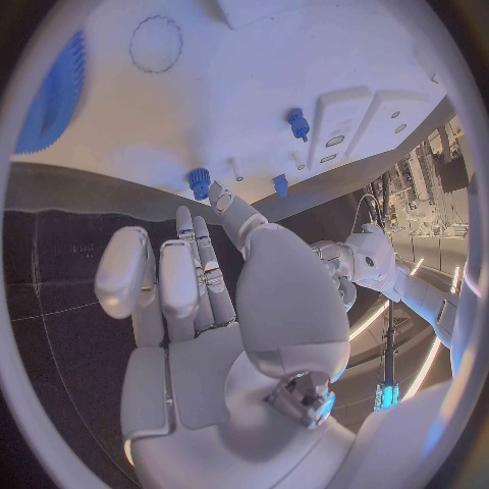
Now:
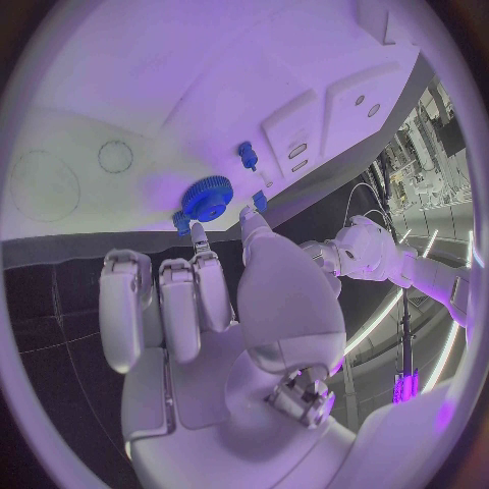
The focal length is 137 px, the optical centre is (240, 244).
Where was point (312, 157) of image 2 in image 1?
[340, 153]
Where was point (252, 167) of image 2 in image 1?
[303, 137]
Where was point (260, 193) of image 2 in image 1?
[282, 176]
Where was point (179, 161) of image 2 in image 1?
[230, 95]
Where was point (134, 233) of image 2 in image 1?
[136, 187]
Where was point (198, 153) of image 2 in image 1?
[253, 96]
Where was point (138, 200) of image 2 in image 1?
[157, 131]
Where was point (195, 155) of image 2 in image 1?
[249, 96]
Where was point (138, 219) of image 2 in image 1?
[147, 164]
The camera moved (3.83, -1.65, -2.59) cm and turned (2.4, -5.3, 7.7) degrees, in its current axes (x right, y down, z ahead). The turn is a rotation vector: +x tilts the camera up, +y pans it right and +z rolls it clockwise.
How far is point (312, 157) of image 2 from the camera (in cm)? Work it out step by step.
In image 1: (340, 153)
Lens distortion: too large to triangulate
Depth by eye ≈ 16.2 cm
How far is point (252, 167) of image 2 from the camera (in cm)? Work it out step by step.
In image 1: (303, 137)
Lens distortion: too large to triangulate
Depth by eye ≈ 11.4 cm
